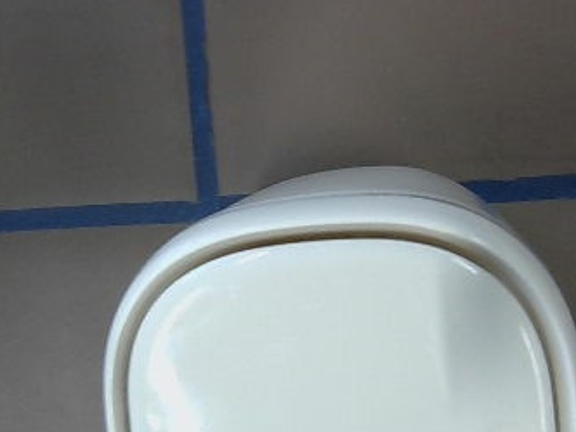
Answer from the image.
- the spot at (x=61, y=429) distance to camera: 379mm
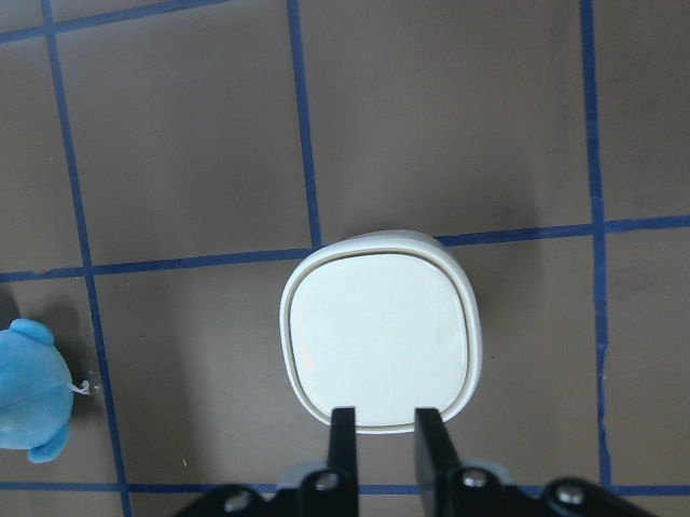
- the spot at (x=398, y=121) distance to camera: 432mm
